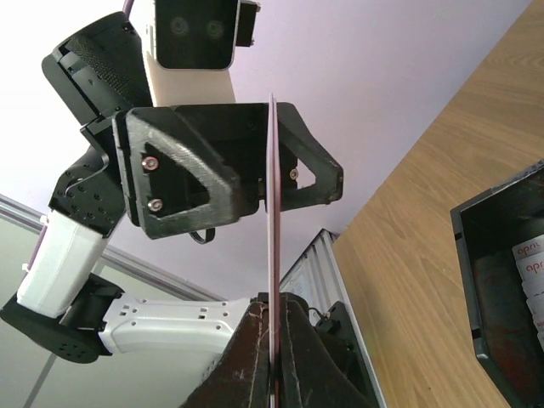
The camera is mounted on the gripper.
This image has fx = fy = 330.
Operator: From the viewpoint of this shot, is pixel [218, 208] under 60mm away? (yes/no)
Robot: no
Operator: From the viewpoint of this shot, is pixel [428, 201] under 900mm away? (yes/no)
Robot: yes
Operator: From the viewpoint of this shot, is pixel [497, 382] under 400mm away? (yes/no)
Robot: yes
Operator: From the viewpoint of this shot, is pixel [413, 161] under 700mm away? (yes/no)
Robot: yes
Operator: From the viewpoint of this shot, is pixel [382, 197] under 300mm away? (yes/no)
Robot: no
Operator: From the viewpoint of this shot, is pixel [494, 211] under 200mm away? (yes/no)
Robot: no
